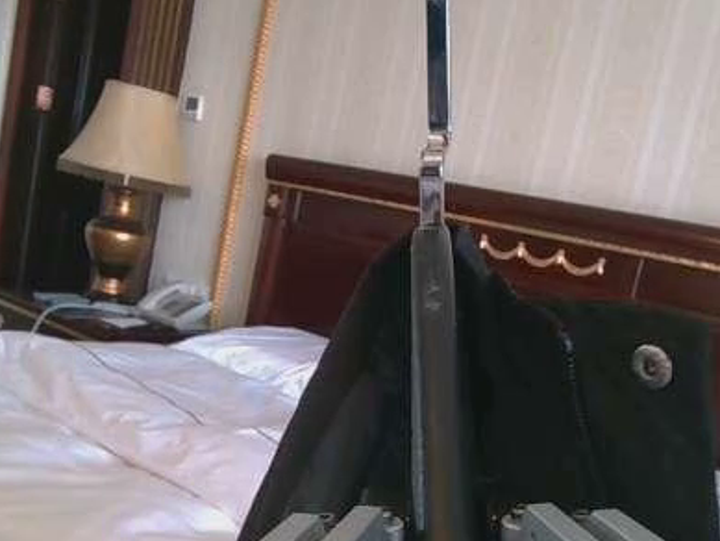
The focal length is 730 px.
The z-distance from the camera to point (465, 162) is 2.07m.
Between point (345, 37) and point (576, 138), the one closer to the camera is point (576, 138).
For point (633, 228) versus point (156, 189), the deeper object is point (156, 189).
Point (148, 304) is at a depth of 2.39m.
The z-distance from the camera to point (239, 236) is 2.57m.
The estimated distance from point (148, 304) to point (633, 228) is 1.50m.
